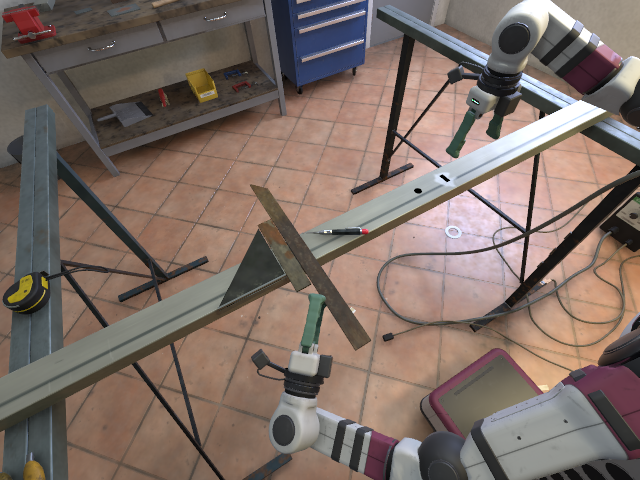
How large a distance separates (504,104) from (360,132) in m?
2.029

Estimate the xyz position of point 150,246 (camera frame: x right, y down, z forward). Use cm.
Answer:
(-103.1, 4.0, 195.1)

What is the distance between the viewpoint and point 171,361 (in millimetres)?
1543

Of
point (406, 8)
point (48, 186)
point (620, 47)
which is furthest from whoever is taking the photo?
point (406, 8)

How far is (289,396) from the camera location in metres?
0.531

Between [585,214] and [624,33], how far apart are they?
4.962ft

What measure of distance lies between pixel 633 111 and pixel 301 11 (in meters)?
2.386

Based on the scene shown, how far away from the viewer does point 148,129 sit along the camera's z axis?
2.236 m

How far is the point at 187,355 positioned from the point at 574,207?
5.549 feet

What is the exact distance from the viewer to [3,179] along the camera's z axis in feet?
7.776

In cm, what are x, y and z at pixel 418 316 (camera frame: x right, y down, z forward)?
(49.7, 38.6, 161.9)

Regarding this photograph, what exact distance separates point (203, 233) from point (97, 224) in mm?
722

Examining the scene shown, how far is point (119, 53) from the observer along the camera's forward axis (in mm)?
1837

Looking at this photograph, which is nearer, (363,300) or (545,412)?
(545,412)

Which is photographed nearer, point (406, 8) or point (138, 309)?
point (138, 309)

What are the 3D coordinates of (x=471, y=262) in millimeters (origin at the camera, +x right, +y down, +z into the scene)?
(844, 125, 1787)

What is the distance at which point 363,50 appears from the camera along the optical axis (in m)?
2.773

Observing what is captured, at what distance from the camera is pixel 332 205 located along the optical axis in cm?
207.8

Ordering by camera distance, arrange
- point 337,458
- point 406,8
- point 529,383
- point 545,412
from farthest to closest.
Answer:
point 406,8 → point 529,383 → point 337,458 → point 545,412

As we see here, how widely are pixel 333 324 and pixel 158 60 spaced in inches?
94.10

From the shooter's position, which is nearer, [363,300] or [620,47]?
[363,300]

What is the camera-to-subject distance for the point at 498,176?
7.103 ft

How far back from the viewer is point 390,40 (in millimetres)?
3390
